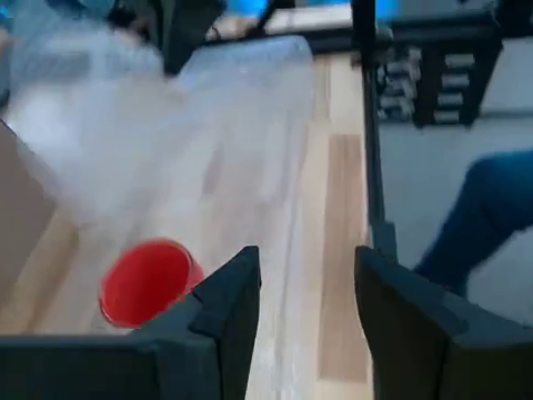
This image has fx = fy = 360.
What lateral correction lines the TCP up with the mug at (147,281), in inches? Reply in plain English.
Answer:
I need to move sideways to line up with the mug at (147,281), and the move is 5.6 inches to the left.
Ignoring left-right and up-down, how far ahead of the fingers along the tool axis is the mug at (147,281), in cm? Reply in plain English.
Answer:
The along-axis distance from the fingertips to the mug at (147,281) works out to 21.7 centimetres.
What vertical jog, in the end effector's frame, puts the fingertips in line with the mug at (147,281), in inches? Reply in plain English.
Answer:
The TCP, moving up or down in the end effector's frame to center on the mug at (147,281), needs to go 5.6 inches down.
